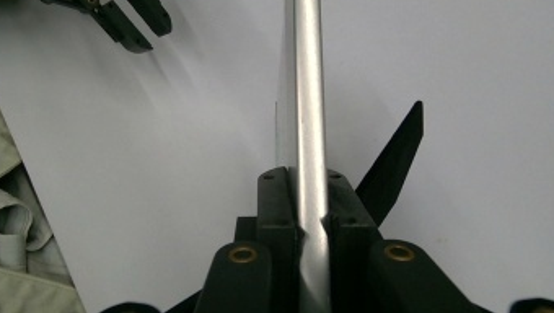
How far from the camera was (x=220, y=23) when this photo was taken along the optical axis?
32.0 centimetres

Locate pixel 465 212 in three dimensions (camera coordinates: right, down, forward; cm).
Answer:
(14.8, 4.5, 28.0)

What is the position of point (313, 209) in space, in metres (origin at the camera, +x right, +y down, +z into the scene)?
(0.008, 0.012, 0.079)

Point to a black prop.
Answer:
[393,165]

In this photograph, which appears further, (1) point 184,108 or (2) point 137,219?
(1) point 184,108

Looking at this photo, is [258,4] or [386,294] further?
[258,4]

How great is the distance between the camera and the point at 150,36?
0.313 meters

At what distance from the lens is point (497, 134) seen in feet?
0.983

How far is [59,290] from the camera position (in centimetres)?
29.7

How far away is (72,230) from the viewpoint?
265mm

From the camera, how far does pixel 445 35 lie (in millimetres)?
325

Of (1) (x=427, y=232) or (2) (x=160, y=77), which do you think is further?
(2) (x=160, y=77)

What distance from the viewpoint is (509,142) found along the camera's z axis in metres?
0.298

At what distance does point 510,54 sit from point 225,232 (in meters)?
0.293

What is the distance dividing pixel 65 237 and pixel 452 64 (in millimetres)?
350

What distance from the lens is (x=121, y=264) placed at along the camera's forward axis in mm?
259

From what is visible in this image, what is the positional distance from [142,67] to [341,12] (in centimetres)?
18.4

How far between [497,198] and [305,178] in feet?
0.873
